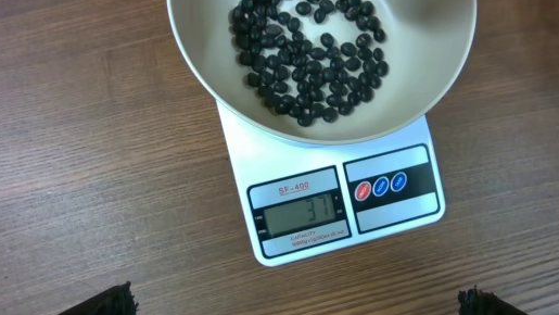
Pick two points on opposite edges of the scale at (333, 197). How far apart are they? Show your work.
Physical size ≈ 15.0 cm
Opposite edges: (238, 187), (431, 140)
Size in pixels = sqrt((431 - 238)^2 + (187 - 140)^2) = 199 px
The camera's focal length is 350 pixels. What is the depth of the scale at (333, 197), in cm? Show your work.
Depth = focal length * physical size / size in pixels = 350 * 15.0 / 199 = 26.4 cm
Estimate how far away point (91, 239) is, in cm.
26.3
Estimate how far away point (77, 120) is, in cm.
26.9
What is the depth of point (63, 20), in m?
0.273
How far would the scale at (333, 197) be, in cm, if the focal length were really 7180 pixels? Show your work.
Depth = focal length * physical size / size in pixels = 7180 * 15.0 / 199 = 541.2 cm
